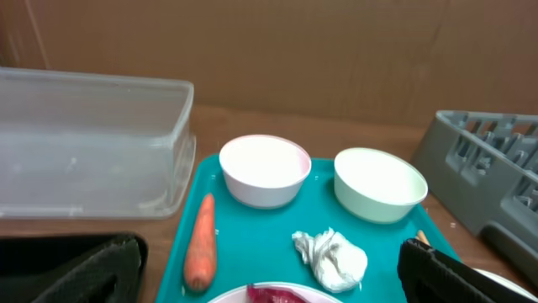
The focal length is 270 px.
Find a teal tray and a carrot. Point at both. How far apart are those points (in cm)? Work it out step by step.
Teal tray: at (258, 257), depth ≈ 28.2 cm
Carrot: at (200, 259), depth ≈ 23.9 cm
Gap across the image ≈ 5.1 cm
Depth gap = 28.2 − 23.9 = 4.3 cm
Total distance = √(gap across the image² + depth gap²) = √(5.1² + 4.3²) = 6.7 cm
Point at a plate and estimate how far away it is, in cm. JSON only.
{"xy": [305, 289], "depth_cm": 23.0}
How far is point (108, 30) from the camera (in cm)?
53.7
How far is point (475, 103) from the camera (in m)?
0.609
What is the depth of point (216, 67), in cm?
57.2
